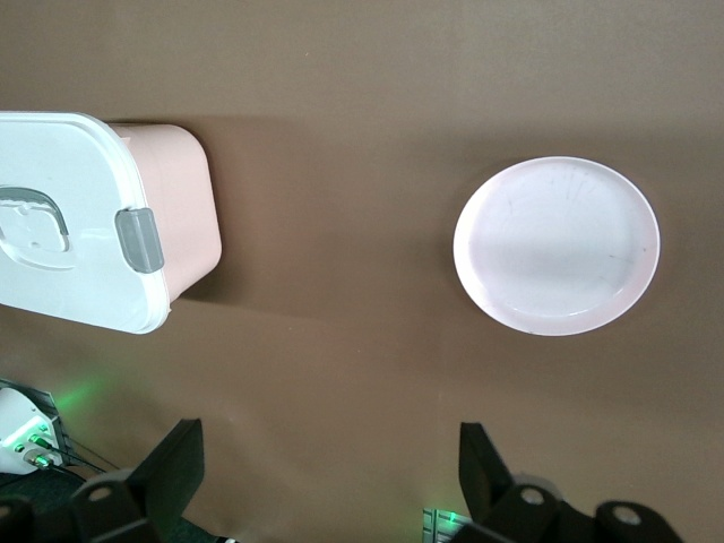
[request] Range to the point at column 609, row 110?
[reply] about 37.5 centimeters
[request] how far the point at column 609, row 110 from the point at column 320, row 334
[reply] about 41.3 centimeters
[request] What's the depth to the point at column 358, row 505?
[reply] about 70.9 centimeters
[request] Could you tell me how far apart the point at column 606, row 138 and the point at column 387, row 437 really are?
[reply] about 46.4 centimeters
